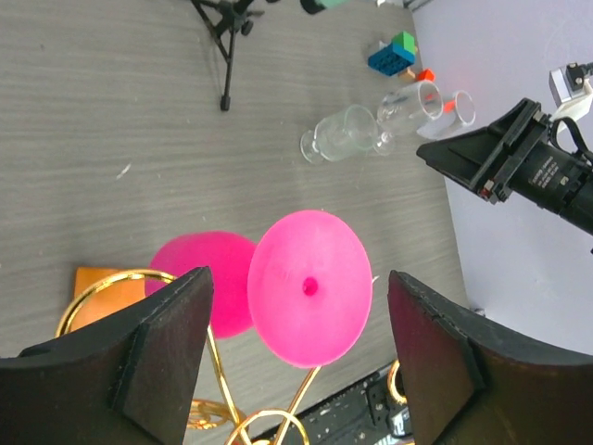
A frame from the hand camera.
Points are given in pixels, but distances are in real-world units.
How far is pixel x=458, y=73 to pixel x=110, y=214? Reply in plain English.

The straight-line distance between pixel x=458, y=73 and pixel x=110, y=214 is 75.5cm.

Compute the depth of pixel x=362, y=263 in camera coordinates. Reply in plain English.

Seen from the camera, pixel x=362, y=263 lies at a depth of 21.4cm.

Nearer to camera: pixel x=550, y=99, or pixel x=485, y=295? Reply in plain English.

Of the two, pixel x=550, y=99 and pixel x=485, y=295, the one nearest the camera is pixel x=550, y=99.

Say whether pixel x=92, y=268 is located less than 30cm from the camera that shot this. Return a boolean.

false

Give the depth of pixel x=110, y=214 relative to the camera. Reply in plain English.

The camera is separated from pixel x=110, y=214 by 47.0cm.

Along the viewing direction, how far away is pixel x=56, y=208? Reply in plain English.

Pixel x=56, y=208 appears at a camera distance of 43.9cm.

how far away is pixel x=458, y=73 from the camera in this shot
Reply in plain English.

Pixel x=458, y=73 appears at a camera distance of 85.7cm.

